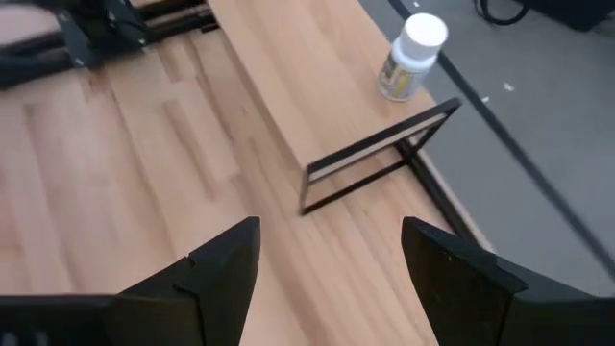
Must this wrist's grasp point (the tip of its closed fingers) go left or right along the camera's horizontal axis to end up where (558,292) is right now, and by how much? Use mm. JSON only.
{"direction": "right", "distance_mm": 38}

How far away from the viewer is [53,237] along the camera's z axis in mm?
441

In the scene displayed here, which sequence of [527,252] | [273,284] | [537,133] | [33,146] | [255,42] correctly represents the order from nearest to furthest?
1. [255,42]
2. [273,284]
3. [33,146]
4. [527,252]
5. [537,133]

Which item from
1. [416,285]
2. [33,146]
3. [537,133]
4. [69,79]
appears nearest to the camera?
[416,285]

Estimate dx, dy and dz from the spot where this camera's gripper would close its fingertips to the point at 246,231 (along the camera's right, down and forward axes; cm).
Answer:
(-2.8, -0.2, -1.8)

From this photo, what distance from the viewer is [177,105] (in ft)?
1.753

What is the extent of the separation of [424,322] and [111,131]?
56.5 centimetres

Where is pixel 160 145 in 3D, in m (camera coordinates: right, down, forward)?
(-0.234, -0.048, 0.506)

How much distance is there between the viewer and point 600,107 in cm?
168.9

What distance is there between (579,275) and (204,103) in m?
1.685

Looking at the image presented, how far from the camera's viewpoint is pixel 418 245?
0.095 m

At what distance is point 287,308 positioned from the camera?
435mm

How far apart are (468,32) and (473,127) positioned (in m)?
0.648

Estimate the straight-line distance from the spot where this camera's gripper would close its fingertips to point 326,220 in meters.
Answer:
0.379

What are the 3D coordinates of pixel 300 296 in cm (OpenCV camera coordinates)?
(-0.7, 17.2, 44.1)

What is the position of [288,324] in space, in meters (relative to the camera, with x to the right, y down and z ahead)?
(-0.023, 0.205, 0.427)

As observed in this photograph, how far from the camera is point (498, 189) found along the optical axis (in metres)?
1.463

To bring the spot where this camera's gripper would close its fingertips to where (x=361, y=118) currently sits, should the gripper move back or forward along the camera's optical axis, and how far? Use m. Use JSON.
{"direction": "forward", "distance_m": 0.271}

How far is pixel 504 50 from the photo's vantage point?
5.854 ft

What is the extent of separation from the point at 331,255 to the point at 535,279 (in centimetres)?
41.3

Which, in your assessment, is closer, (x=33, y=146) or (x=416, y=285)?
(x=416, y=285)

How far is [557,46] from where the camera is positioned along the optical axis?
5.981 ft

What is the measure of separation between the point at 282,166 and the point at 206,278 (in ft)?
1.470

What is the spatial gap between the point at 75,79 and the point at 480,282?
26.32 inches

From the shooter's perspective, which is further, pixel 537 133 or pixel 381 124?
pixel 537 133

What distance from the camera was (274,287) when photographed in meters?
0.443

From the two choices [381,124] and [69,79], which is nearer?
[381,124]
